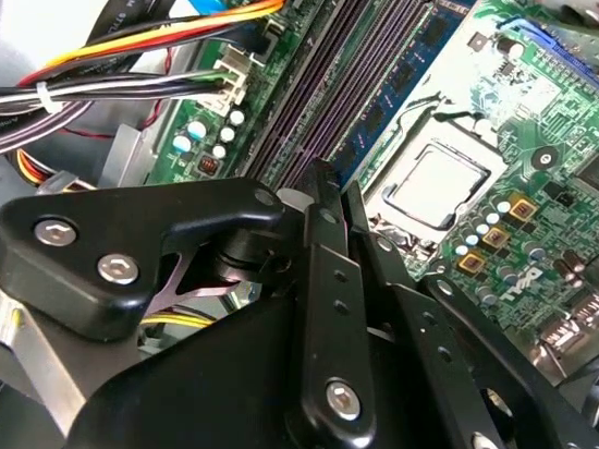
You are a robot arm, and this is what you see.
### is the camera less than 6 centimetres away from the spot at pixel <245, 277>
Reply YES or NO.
NO.

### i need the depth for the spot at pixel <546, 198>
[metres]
Approx. 0.209 metres.

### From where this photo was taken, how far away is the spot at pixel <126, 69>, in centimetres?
Approx. 13.4 centimetres.

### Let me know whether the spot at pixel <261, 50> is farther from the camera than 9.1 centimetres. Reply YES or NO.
YES.

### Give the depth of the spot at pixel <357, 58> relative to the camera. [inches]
Approx. 6.7 inches.

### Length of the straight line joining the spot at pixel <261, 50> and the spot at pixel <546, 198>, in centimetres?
Approx. 15.4 centimetres.

